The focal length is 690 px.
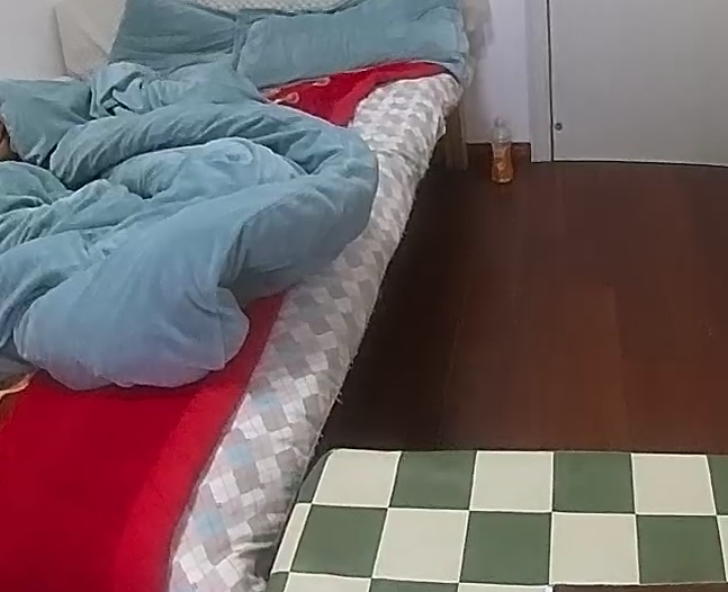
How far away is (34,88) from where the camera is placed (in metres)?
1.39

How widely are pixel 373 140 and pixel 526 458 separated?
963 millimetres

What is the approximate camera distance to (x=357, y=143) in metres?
0.97

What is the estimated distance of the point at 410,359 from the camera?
5.102ft

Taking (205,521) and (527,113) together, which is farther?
(527,113)

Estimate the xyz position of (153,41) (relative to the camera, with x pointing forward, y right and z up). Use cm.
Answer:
(234.4, -79.1, 95.6)

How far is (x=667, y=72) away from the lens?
7.092ft

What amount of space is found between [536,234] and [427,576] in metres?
1.56

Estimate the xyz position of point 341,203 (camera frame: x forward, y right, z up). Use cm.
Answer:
(83.2, -2.9, 11.3)

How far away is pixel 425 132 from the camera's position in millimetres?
1571

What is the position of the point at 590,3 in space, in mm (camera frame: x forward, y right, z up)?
(2106, 696, 1023)

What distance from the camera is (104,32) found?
2450 mm

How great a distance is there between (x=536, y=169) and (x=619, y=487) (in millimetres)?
1978

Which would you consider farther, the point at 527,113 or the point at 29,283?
the point at 527,113

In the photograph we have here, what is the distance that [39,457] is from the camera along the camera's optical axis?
0.70 metres

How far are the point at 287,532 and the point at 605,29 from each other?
6.858 feet

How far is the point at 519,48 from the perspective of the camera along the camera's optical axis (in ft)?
7.39

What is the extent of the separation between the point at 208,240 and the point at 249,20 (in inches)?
72.33

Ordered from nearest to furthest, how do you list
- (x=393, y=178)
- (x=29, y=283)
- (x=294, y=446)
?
(x=294, y=446) < (x=29, y=283) < (x=393, y=178)

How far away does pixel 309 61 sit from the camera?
6.770 feet

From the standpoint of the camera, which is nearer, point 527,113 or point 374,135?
point 374,135

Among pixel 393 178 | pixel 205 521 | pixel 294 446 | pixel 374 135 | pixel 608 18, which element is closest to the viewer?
pixel 205 521

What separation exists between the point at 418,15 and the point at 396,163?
0.90 metres
